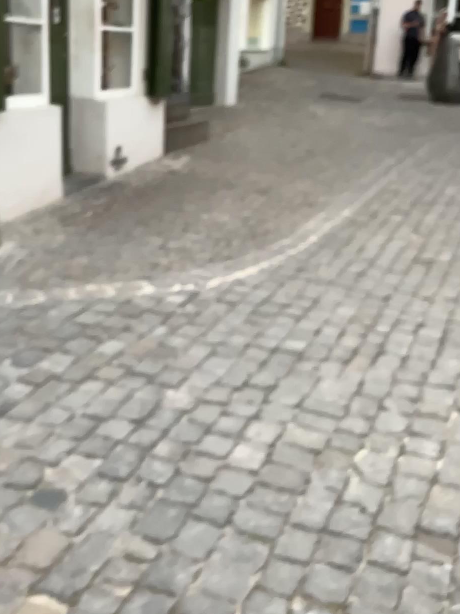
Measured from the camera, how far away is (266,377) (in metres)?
3.41

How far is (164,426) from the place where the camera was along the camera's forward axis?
298 cm

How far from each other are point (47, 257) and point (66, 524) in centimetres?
253

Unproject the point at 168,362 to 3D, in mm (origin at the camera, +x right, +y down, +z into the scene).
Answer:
(-265, 240, 3486)

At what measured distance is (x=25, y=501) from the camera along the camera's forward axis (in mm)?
2506

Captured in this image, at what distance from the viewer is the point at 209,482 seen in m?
2.65

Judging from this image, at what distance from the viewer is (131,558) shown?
2.29 meters

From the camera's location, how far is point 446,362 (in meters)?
3.67

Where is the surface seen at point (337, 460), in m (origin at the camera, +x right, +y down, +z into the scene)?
(0.37, 0.53, 2.83)

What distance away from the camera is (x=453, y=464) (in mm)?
2855

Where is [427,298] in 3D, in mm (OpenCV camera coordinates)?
(1088, -45, 4501)

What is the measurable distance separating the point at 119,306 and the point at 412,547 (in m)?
2.08

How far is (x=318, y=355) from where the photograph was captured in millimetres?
3666

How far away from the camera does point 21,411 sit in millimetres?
3020
